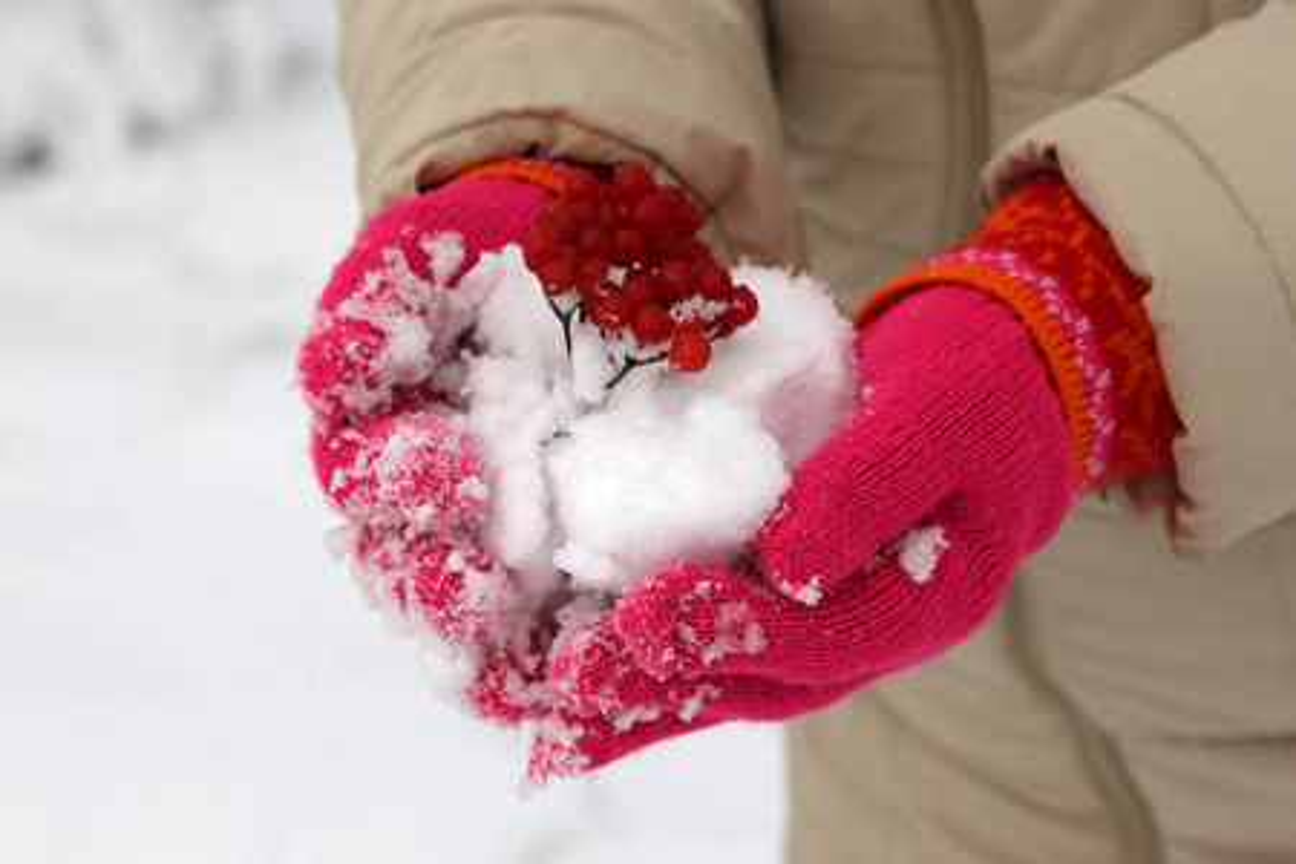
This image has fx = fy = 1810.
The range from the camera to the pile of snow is 0.47m.
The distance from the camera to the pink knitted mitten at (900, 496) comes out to 0.44m.
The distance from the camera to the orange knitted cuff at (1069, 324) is 0.47m.
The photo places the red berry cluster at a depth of 0.46m.
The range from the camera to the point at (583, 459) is 0.47m.
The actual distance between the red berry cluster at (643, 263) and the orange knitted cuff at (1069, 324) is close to 0.11m.
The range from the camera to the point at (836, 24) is 0.56m.
